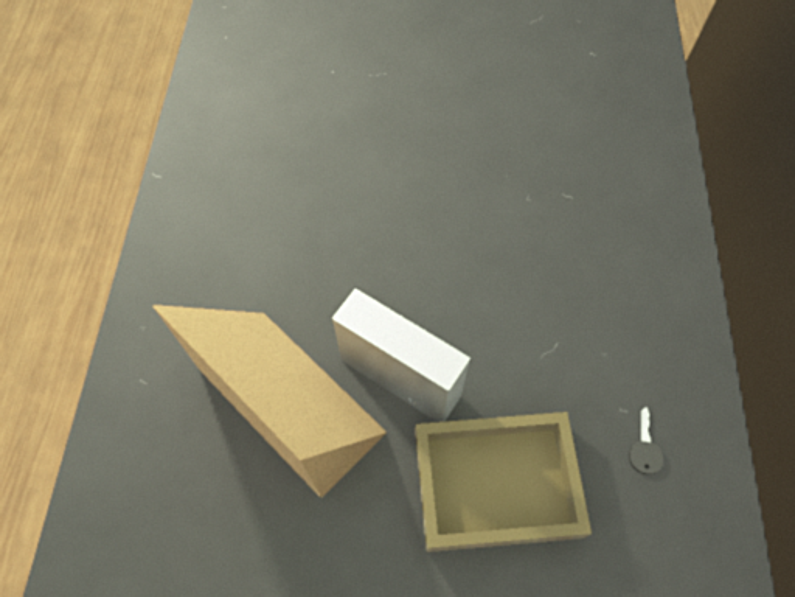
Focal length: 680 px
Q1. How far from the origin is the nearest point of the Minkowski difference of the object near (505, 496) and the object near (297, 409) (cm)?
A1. roughly 2 centimetres

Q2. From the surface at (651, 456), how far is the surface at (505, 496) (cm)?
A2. roughly 12 centimetres

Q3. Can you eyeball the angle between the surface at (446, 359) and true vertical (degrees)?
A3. roughly 90°

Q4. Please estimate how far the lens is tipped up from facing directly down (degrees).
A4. roughly 27°

